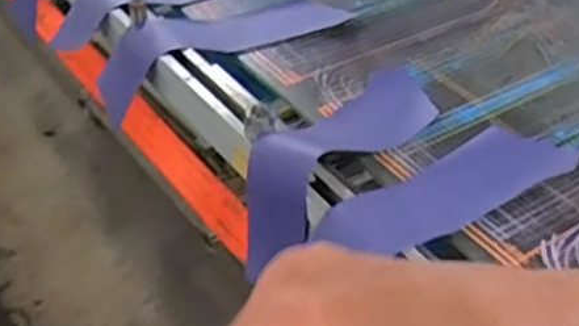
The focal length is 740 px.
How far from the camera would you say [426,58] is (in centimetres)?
105.1

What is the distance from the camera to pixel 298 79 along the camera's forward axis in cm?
99.4

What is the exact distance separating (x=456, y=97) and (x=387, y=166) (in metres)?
0.17

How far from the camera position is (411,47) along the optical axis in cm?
106.8

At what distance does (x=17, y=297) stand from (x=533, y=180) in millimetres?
1072

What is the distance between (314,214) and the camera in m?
0.79

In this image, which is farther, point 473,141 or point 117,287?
point 117,287

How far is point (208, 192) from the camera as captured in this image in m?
1.16

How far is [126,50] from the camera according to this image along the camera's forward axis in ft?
3.25

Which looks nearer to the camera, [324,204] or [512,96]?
[324,204]

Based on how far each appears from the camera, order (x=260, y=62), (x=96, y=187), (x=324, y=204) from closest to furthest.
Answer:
(x=324, y=204), (x=260, y=62), (x=96, y=187)

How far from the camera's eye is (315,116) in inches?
37.64

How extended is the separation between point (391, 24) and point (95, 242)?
0.88m

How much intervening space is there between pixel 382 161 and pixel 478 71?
257mm

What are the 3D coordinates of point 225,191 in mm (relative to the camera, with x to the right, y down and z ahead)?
(-101, 44, 1163)

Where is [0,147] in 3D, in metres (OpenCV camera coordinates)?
(-0.705, -0.039, 1.751)

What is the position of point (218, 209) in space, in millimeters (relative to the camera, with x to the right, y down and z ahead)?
(-109, 72, 1134)

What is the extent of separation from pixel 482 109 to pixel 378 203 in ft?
0.76

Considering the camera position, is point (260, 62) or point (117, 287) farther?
point (117, 287)

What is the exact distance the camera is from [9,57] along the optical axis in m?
1.93

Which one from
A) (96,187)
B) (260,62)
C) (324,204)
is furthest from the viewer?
(96,187)

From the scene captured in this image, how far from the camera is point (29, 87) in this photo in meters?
1.86

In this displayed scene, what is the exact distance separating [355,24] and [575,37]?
1.003 feet
